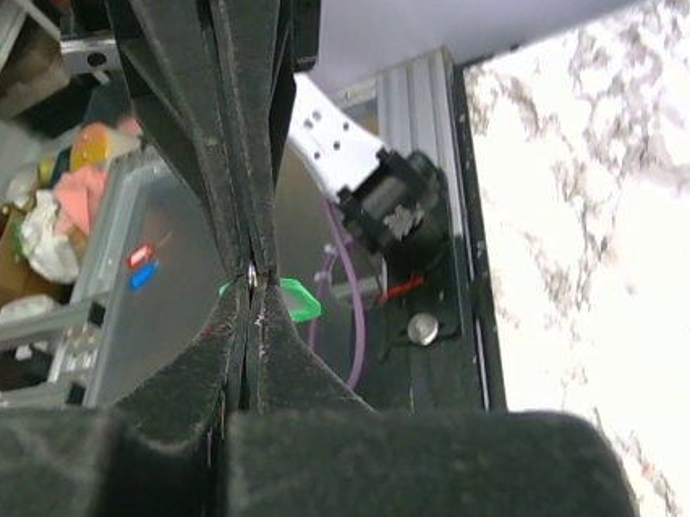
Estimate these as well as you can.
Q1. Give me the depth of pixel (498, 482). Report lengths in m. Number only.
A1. 0.033

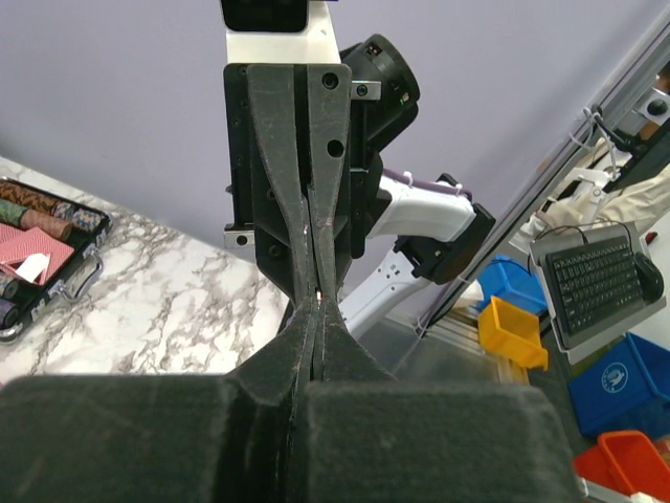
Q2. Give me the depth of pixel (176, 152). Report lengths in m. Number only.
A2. 0.820

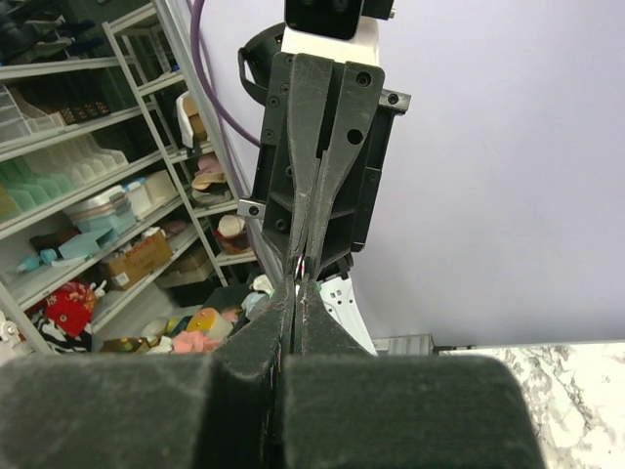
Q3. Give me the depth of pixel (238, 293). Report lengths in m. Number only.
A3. 2.691

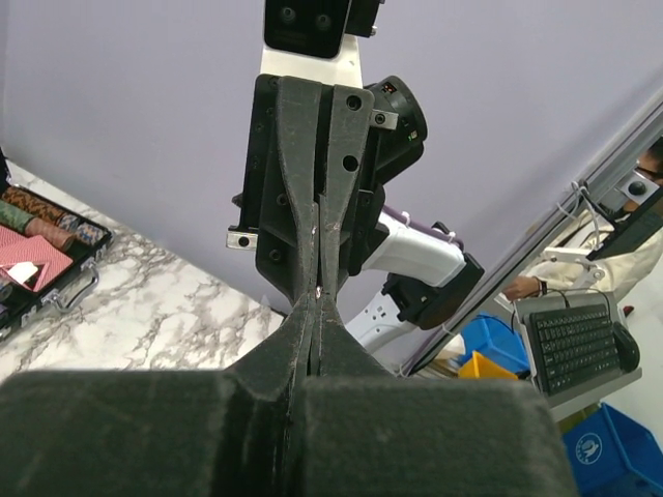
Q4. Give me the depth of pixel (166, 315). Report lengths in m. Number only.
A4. 0.771

